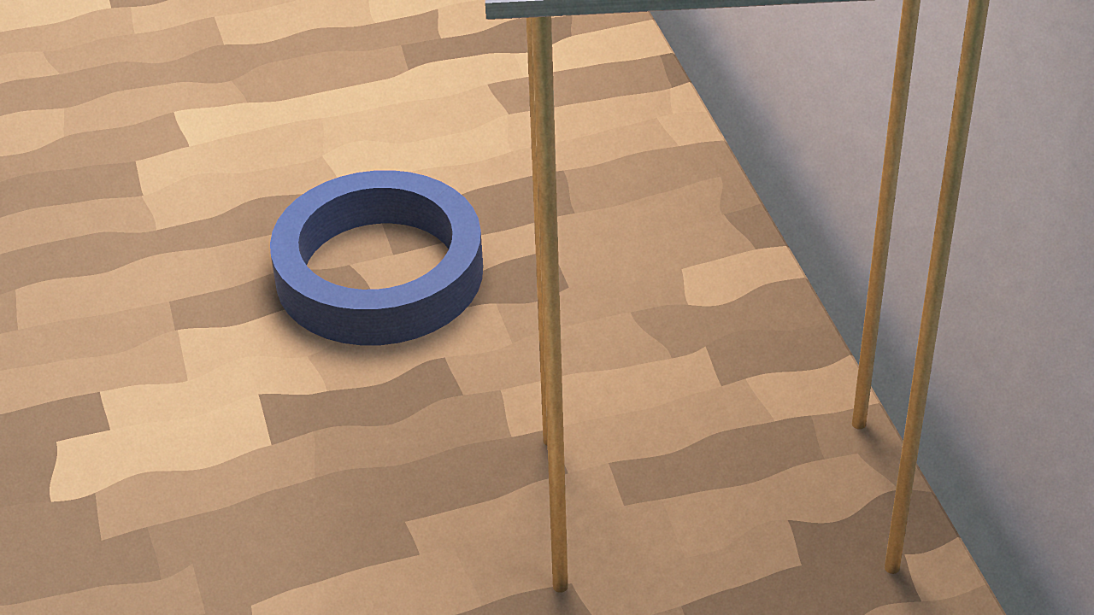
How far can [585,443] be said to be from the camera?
2.882 feet

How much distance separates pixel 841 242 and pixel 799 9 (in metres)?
0.12

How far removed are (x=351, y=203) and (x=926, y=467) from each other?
0.32 metres

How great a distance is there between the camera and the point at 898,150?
76.9 centimetres

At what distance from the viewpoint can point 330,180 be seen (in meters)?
0.98

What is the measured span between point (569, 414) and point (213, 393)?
6.64 inches

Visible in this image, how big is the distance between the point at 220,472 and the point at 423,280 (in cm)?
13.6

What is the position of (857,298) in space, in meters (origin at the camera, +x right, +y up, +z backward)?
(0.156, 0.004, -0.966)

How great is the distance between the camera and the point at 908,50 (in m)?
0.73

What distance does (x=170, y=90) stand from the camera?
42.57 inches

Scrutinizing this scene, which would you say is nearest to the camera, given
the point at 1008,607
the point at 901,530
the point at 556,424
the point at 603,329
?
the point at 556,424

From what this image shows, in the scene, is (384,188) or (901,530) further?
(384,188)

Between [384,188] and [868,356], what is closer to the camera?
[868,356]

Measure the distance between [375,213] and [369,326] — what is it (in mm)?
90

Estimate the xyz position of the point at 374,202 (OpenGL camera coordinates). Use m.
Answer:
(-0.088, 0.054, -0.984)

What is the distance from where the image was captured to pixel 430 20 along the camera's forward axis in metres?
1.12

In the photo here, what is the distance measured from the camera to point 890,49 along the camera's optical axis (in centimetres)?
85.7

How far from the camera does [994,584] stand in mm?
874

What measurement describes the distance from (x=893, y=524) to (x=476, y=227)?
0.27 metres

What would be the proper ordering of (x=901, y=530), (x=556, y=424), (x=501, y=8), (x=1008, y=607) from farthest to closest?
1. (x=1008, y=607)
2. (x=901, y=530)
3. (x=556, y=424)
4. (x=501, y=8)

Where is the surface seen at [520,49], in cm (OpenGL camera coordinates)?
(-1.5, 14.8, -110.2)

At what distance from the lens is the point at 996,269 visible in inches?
31.43
